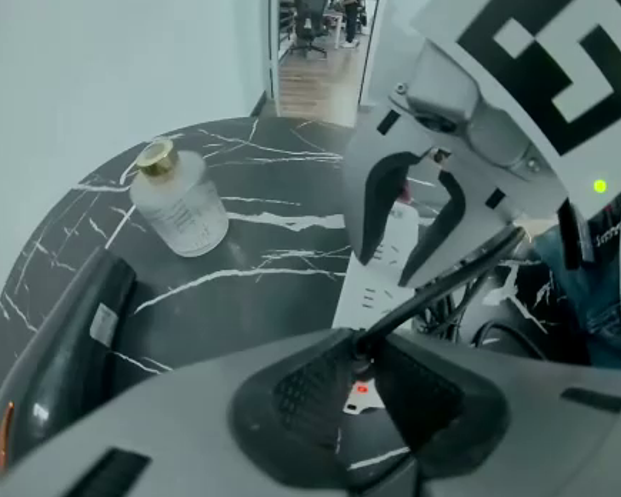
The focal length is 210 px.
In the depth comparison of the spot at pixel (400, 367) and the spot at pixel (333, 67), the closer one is the spot at pixel (400, 367).
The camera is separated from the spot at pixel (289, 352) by 9.0 centimetres.
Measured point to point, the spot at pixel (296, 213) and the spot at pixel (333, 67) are 345.9 centimetres apart.
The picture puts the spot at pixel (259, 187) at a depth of 25.9 centimetres.
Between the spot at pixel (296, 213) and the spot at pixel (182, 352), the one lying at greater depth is the spot at pixel (296, 213).
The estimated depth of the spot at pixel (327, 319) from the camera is 18.0 centimetres.
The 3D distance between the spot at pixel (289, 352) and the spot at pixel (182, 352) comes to 13.0 centimetres.
